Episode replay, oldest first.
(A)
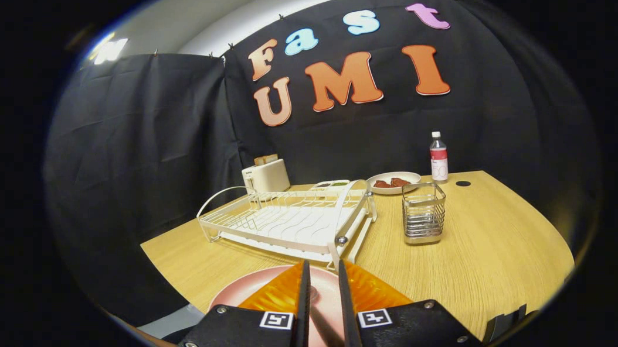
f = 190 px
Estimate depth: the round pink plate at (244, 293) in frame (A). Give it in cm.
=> Approx. 21.1 centimetres.
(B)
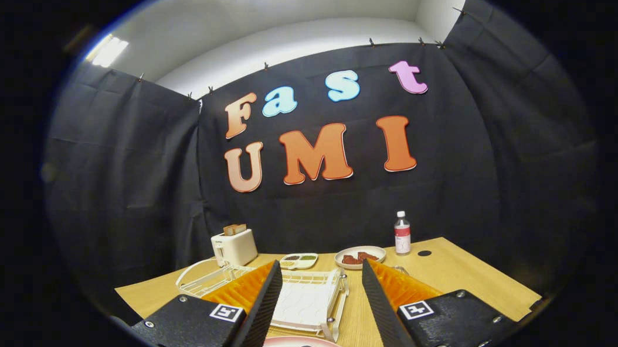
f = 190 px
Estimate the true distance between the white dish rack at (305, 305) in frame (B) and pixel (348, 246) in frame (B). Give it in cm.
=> Approx. 48.9 centimetres.
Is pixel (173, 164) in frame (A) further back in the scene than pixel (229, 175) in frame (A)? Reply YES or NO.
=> NO.
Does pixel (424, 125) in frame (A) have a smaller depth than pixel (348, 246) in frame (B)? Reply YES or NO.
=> YES.
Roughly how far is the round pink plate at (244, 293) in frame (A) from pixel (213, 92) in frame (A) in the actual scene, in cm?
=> Approx. 138.1 centimetres.
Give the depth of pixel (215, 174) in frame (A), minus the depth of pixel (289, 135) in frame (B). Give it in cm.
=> 14.5 centimetres.
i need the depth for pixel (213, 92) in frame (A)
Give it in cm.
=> Approx. 112.5 centimetres.
